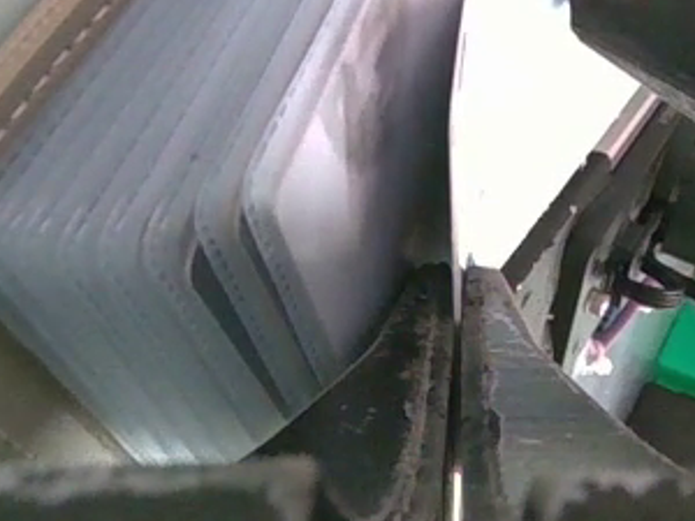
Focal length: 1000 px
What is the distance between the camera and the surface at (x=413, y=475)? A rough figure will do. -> It's about 7 cm away.
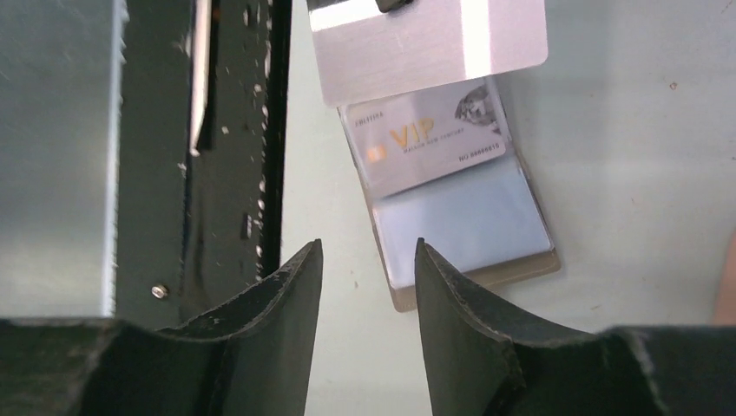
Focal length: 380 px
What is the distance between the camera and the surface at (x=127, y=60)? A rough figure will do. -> It's about 28 cm away.
